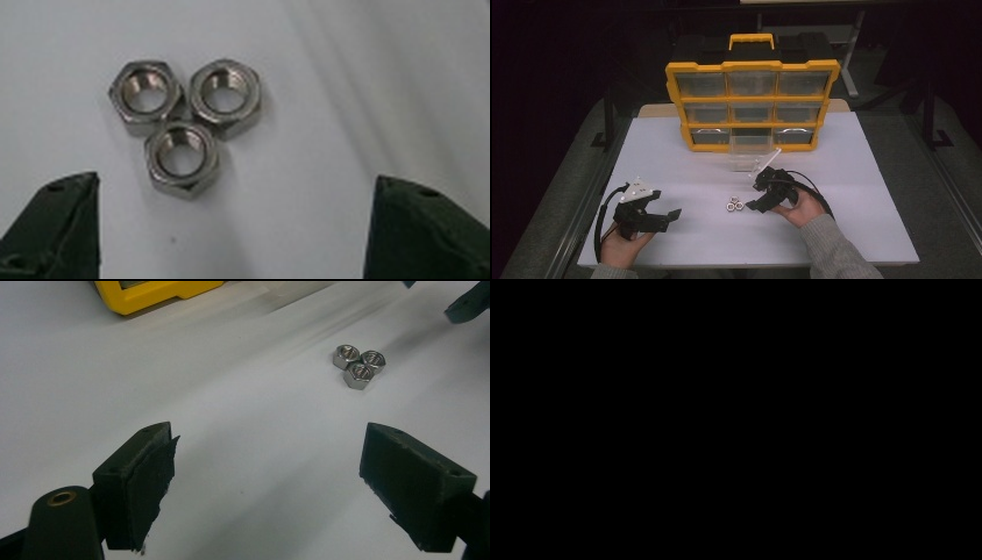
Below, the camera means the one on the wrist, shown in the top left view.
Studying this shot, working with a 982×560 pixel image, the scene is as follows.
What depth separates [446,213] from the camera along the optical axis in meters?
0.088

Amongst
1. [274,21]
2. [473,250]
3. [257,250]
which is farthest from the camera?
[274,21]

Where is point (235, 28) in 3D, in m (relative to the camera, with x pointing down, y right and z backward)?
(-0.037, -0.004, -0.188)

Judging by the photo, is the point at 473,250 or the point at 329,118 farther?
the point at 329,118

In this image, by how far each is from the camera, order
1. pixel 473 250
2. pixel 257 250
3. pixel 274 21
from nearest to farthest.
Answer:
pixel 473 250, pixel 257 250, pixel 274 21

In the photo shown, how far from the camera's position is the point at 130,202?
16.4 centimetres

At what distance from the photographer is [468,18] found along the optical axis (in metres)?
0.193

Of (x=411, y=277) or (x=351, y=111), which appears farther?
(x=351, y=111)

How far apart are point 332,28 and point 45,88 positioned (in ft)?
0.322

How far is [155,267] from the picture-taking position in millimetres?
157

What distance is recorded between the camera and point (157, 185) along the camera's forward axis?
16.2 centimetres

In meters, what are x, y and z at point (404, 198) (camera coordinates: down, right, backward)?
(0.010, 0.026, -0.093)

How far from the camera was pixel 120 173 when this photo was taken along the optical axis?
0.167m

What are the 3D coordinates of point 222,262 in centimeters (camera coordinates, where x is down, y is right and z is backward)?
(3.7, -0.7, -15.9)

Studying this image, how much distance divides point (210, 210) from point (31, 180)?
0.058 metres

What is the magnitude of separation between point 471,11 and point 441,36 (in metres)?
0.015

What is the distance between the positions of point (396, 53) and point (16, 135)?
12.8 centimetres

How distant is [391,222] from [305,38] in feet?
0.342

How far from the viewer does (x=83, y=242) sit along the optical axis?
3.32 inches

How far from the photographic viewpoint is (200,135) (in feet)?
0.532

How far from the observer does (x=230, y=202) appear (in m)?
0.166

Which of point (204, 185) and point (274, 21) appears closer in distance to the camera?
point (204, 185)

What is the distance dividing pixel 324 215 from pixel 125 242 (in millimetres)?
61
